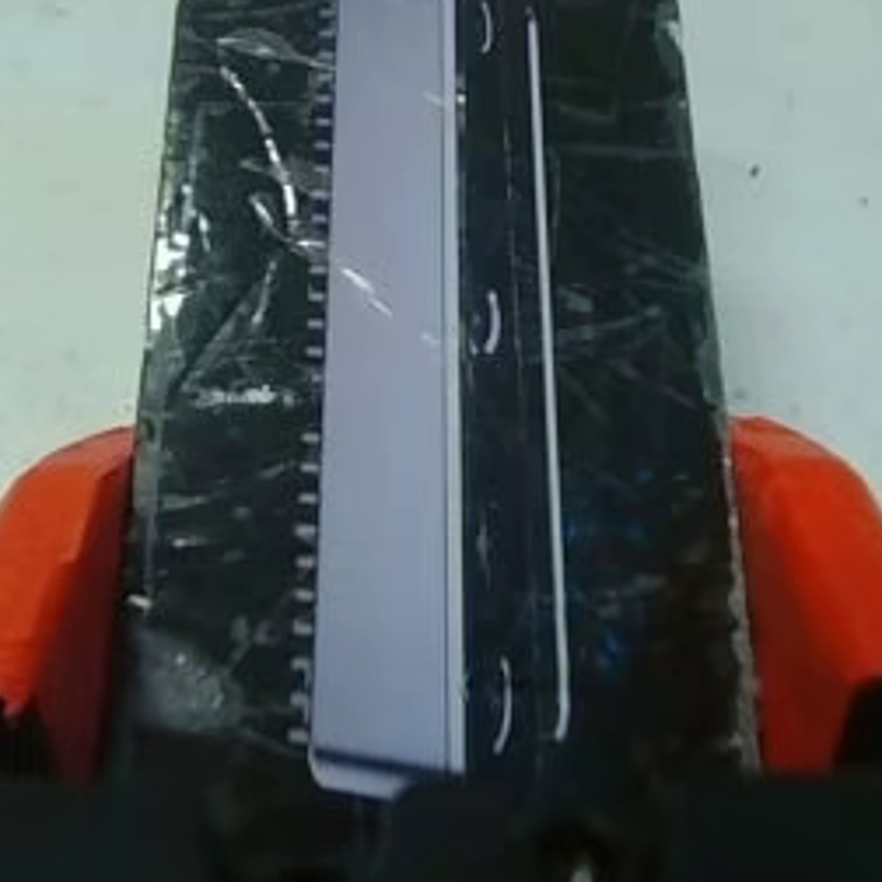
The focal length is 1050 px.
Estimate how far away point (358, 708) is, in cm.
9.9
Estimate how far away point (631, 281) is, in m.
0.12
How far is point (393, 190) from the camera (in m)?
0.12
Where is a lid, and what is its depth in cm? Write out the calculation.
Position in the image: (435, 124)
Endpoints: (148, 334), (712, 334)
Span in pixels = 712 − 148 = 564 px
True span ≈ 6.2 cm
Depth = focal length × true span / span in pixels = 1050 × 6.2 / 564 = 11.5 cm
